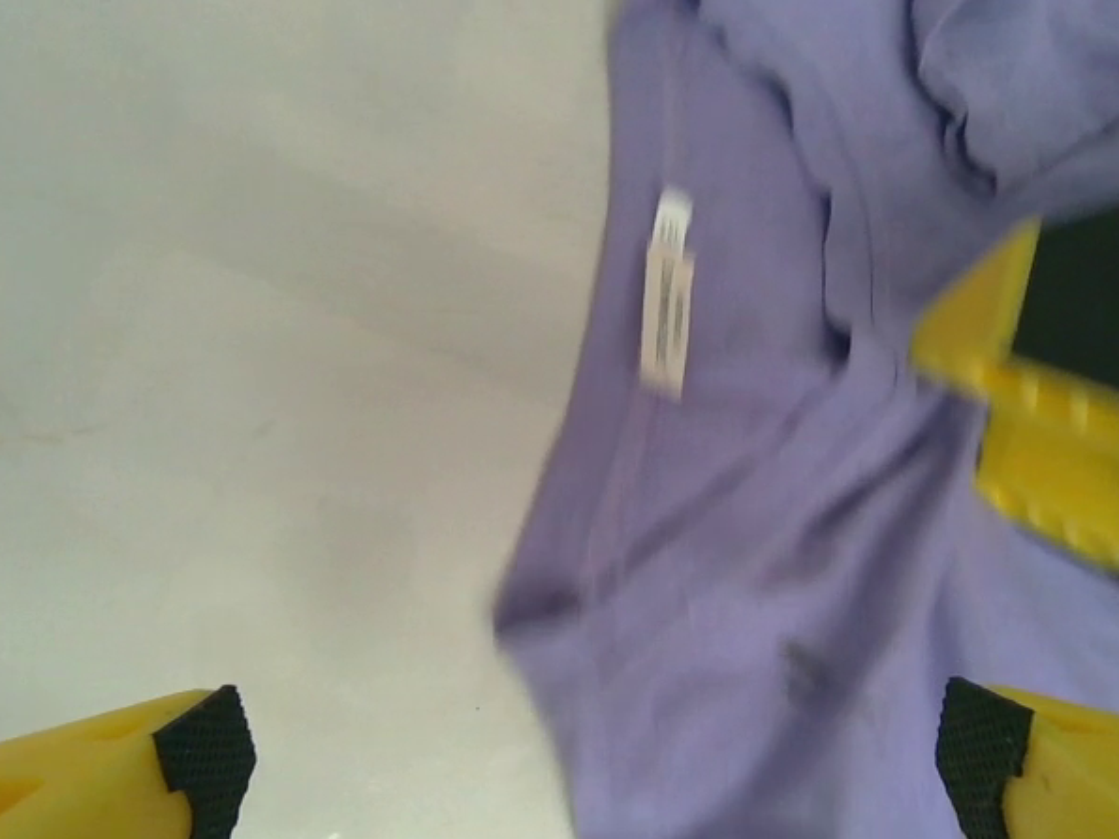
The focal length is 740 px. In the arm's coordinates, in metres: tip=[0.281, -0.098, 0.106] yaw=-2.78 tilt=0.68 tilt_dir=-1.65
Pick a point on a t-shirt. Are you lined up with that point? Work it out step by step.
T-shirt: at (785, 621)
Going straight down, the gripper lands at: (466, 650)
Gap right in the image ≈ 0.088 m
Gap up in the image ≈ 0.005 m
Image right, in the arm's axes = (cos(yaw), sin(yaw)) = (cos(-2.78), sin(-2.78)) = (-0.935, -0.354)
Image up, in the arm's axes = (-sin(yaw), cos(yaw)) = (0.354, -0.935)
Move = gap right * image right + gap up * image up = 0.088 * (-0.935, -0.354) + 0.005 * (0.354, -0.935) = (-0.081, -0.036) m
Goal = tip + move = (0.281, -0.098) + (-0.081, -0.036) = (0.200, -0.134) m
Distance to move = sqrt((-0.081)^2 + (-0.036)^2) = 0.089 m
Lined up (within 0.02 m)? 0.089 >= 0.02, so no
